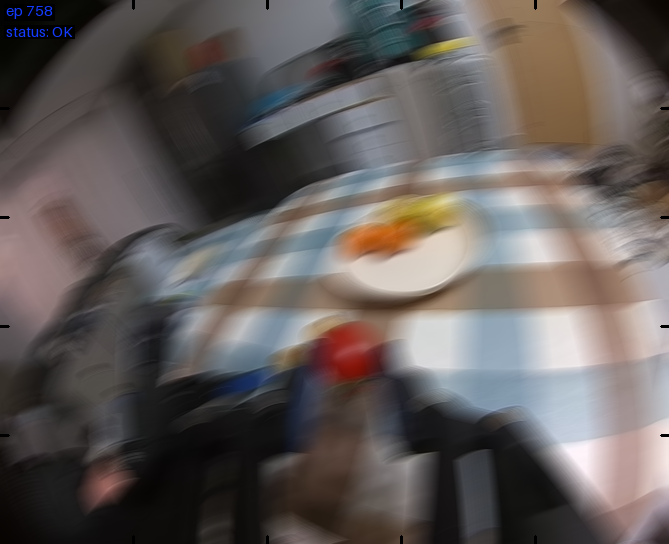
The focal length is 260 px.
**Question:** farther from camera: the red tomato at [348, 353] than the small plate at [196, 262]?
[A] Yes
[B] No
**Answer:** B

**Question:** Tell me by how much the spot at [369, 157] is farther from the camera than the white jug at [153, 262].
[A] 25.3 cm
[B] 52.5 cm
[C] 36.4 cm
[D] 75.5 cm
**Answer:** D

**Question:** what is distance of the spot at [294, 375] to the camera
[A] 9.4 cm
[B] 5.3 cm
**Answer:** A

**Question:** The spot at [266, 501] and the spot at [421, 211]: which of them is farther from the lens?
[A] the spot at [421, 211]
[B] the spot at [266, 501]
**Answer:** A

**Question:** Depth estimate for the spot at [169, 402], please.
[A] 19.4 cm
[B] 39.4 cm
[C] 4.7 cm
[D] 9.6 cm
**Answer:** D

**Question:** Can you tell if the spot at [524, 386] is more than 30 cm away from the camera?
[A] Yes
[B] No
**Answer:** B

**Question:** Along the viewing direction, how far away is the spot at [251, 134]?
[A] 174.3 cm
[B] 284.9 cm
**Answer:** A

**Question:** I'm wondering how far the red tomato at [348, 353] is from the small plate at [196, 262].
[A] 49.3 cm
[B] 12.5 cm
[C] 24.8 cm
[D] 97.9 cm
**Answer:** D

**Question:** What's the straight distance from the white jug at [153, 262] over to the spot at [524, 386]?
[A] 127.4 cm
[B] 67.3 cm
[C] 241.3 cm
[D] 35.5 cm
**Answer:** A

